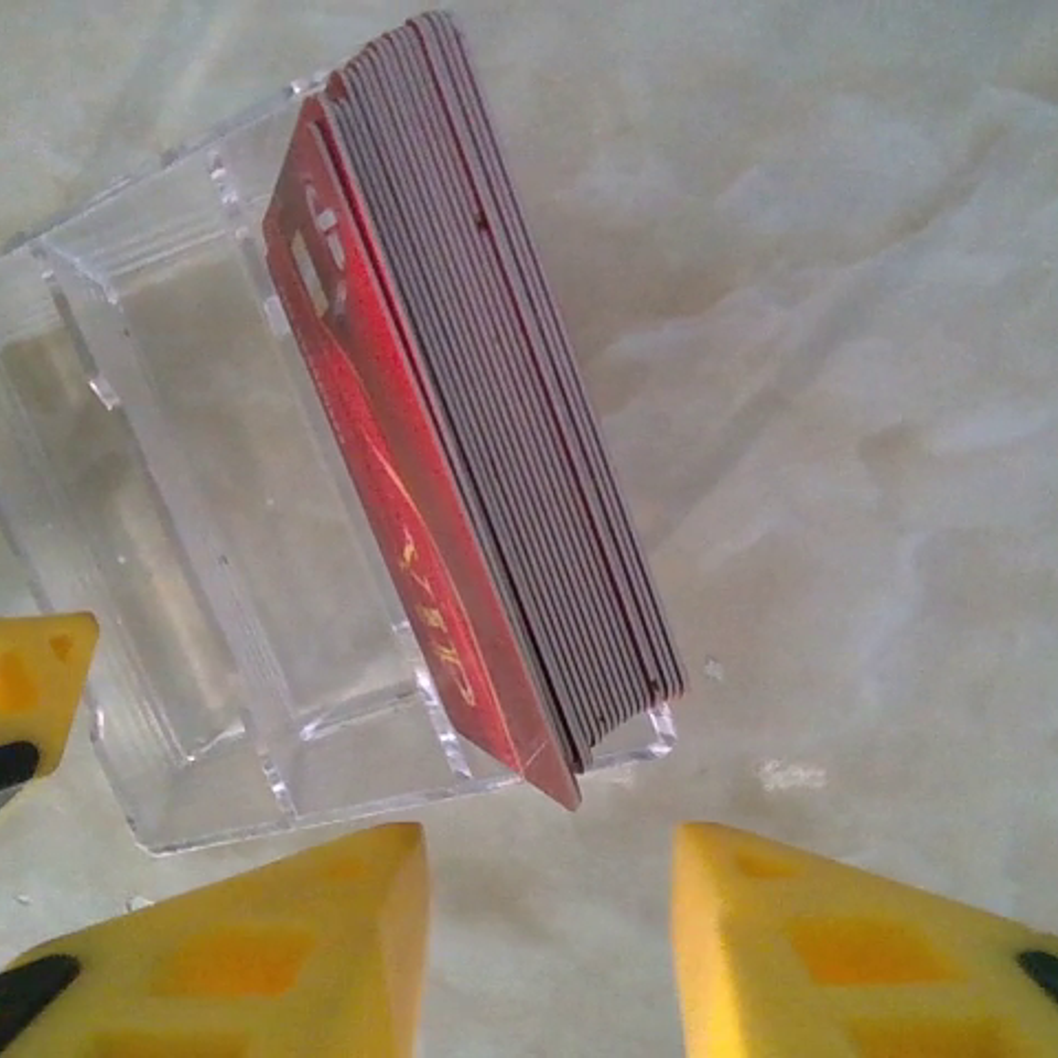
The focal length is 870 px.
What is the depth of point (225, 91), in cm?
17.0
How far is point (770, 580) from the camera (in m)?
0.183
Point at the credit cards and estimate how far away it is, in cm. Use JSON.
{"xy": [501, 422], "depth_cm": 10.0}
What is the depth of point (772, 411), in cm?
17.5
